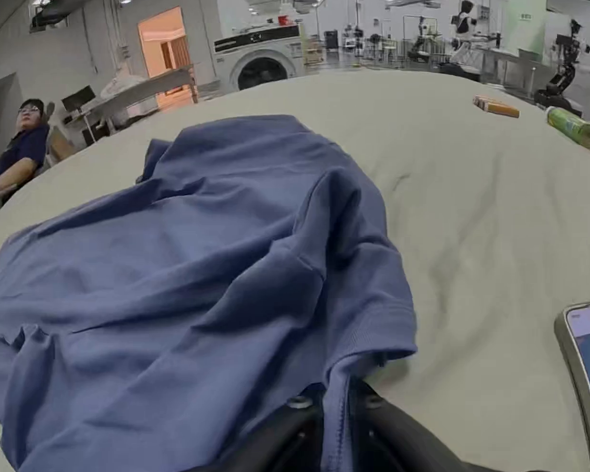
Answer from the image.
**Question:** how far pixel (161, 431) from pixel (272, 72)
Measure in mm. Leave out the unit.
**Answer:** 2116

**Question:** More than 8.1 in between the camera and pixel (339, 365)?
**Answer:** no

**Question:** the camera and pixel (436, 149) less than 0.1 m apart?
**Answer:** no

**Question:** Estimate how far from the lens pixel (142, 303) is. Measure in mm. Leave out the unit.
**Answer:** 130

